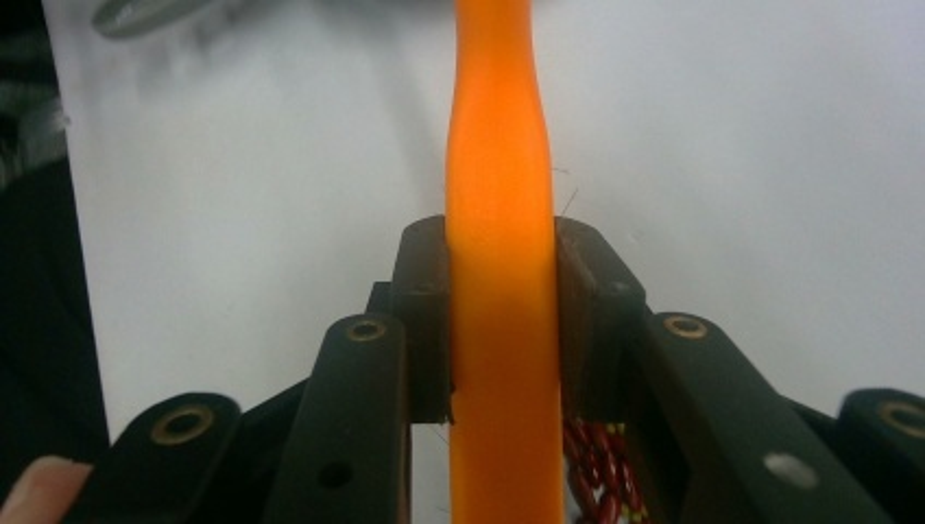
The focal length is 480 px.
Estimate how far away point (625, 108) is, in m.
0.207
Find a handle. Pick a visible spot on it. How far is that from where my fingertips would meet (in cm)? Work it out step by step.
Where the fingertips would meet: pixel (499, 289), depth ≈ 11.2 cm
Handle: pixel (500, 219), depth ≈ 8.6 cm
Ahead = object depth - fingertip depth = 8.6 - 11.2 = -2.6 cm
Right of the fingertips ≈ -0.2 cm
Down from the fingertips ≈ -1.4 cm
Total distance = √(ahead² + right² + down²) = √((-2.6)² + (-0.2)² + (-1.4)²) = 3.0 cm
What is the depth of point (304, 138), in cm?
23.3
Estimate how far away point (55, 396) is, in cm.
22.0
